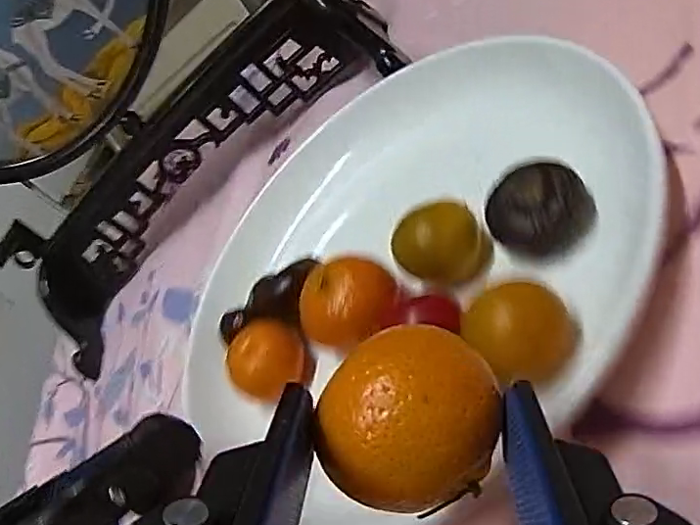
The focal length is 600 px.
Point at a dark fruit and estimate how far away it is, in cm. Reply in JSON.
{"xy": [543, 206], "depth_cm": 22.3}
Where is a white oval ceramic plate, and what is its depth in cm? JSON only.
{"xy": [467, 113], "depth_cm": 31.3}
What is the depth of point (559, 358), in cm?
18.9
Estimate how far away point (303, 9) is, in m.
0.415
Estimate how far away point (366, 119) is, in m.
0.348
